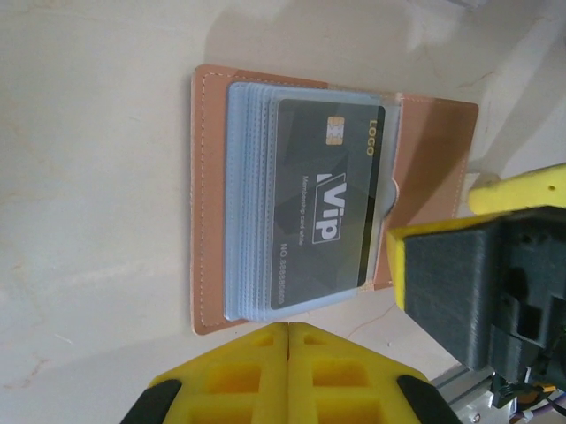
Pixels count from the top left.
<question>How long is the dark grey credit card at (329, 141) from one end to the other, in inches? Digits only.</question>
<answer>3.4</answer>
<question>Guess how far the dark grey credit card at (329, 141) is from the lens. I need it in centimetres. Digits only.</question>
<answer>14.2</answer>
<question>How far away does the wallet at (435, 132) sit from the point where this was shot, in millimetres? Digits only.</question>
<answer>180</answer>
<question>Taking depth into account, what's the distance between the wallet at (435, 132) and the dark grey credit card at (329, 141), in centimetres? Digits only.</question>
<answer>7.3</answer>
